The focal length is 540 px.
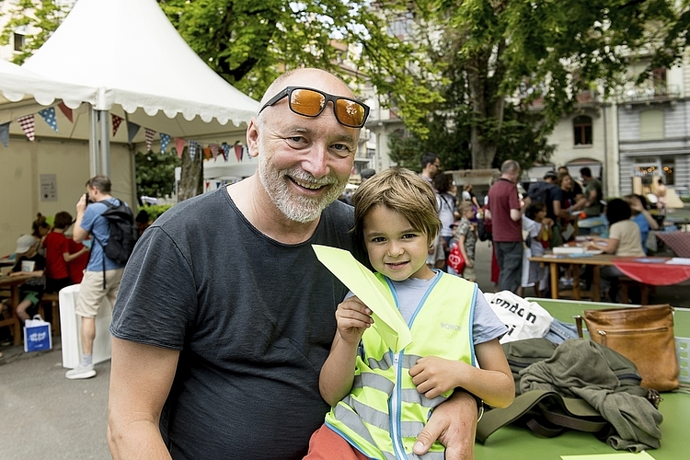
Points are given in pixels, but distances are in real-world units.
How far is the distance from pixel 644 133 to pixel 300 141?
152 feet

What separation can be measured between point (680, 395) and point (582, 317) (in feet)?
2.14

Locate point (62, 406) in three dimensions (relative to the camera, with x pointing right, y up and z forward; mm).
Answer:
(-2472, -1539, 4754)

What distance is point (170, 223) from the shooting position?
4.57 feet

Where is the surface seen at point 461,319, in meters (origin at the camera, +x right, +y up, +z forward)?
(0.32, -0.25, 1.50)

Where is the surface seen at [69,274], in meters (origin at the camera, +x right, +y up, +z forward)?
(-3.74, -0.61, 7.39)

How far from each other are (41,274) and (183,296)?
6.72m

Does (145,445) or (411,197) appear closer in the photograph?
(145,445)

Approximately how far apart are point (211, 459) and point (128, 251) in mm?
4711

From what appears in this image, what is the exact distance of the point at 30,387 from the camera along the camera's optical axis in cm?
521

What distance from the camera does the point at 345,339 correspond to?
138 cm

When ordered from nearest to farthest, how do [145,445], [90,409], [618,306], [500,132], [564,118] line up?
[145,445] → [618,306] → [90,409] → [500,132] → [564,118]

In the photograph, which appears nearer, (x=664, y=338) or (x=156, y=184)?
(x=664, y=338)

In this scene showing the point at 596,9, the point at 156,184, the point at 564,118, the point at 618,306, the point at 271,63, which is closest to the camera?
the point at 618,306

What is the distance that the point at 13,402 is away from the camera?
16.0 feet

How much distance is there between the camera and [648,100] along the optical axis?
3997 centimetres

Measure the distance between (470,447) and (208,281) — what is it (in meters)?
0.81

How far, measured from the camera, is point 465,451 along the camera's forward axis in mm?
1411

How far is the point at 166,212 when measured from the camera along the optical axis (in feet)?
4.83

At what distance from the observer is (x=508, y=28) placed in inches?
281

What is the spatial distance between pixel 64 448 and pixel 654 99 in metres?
45.0

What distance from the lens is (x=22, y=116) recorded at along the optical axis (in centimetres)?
707

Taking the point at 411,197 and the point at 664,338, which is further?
the point at 664,338
